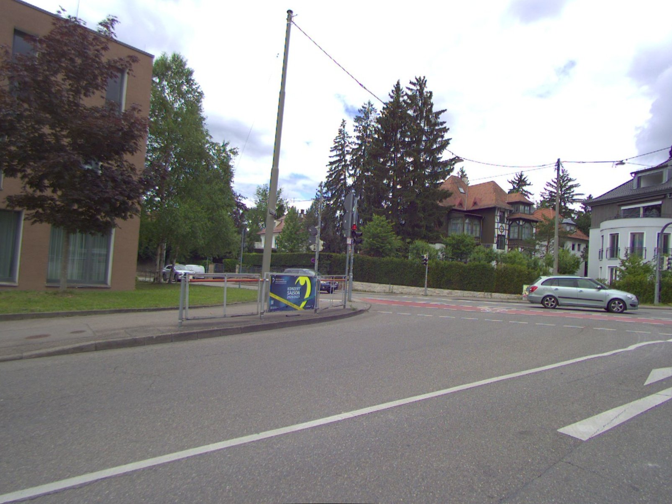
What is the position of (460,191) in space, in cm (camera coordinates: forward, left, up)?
(6481, -1943, 907)

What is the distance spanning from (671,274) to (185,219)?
33021mm

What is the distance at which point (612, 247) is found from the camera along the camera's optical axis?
133 feet

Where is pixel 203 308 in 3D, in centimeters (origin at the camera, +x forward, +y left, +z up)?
(1168, 375, -155)

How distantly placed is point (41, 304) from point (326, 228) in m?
54.1

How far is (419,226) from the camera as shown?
46362 mm

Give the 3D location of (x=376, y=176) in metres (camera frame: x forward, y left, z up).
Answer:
(46.62, -4.53, 8.16)

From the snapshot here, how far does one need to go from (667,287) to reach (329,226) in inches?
1913

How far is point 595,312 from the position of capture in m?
15.0

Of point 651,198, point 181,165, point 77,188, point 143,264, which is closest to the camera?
point 77,188

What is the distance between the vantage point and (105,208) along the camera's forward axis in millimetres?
11332

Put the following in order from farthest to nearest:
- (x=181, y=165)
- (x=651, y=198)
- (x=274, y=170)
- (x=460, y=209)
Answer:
(x=460, y=209), (x=651, y=198), (x=181, y=165), (x=274, y=170)

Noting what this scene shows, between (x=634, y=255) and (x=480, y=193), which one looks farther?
(x=480, y=193)

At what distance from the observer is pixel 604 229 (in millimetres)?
41163

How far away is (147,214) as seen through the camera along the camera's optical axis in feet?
72.1

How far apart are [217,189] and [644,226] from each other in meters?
38.0

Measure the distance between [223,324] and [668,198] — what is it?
4444 cm

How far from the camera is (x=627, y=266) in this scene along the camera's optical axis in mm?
35202

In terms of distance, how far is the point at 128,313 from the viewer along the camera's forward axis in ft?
33.5

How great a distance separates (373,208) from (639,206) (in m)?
26.4

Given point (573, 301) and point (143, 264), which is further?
point (143, 264)

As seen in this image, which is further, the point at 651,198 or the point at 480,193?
the point at 480,193

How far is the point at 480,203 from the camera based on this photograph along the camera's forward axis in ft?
193
